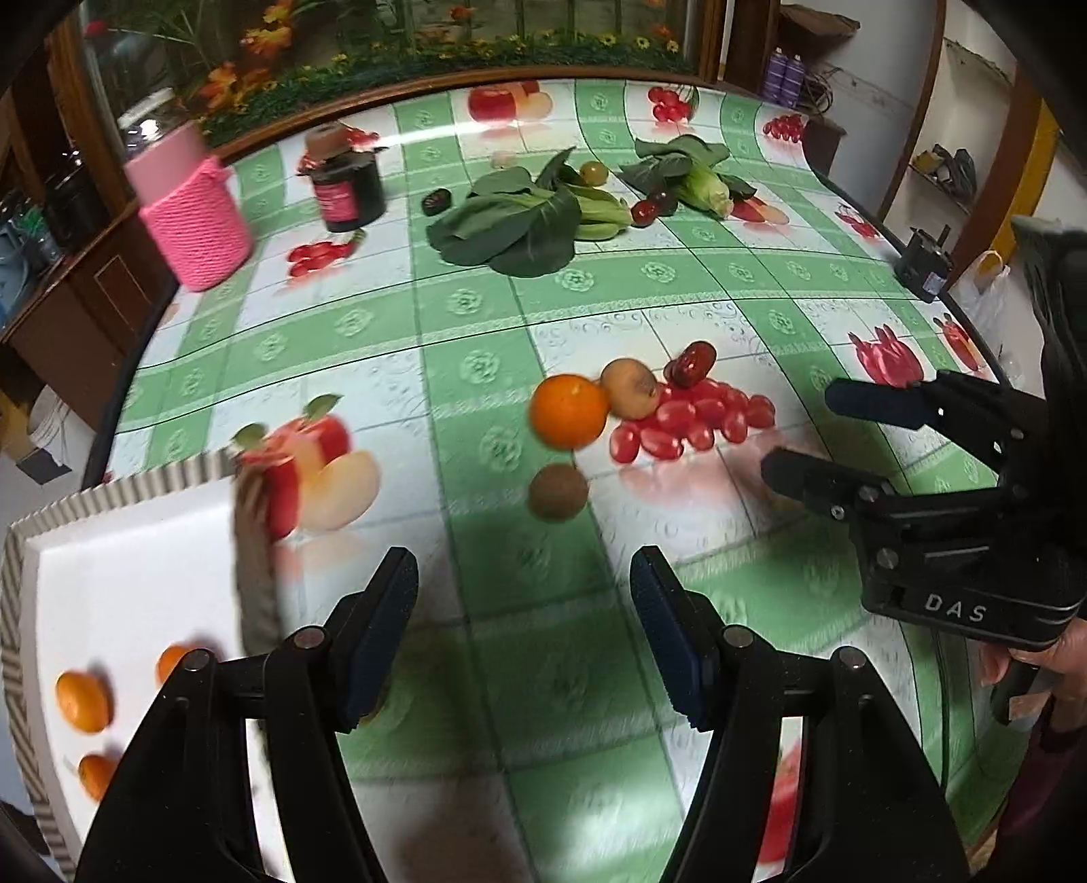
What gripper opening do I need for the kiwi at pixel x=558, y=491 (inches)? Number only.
0.9
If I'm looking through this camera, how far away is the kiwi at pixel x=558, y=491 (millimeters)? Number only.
155
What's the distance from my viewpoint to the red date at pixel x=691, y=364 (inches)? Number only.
7.3
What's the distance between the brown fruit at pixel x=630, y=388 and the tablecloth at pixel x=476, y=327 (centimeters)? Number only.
9.6
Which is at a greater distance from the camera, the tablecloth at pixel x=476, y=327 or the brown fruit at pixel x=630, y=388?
tablecloth
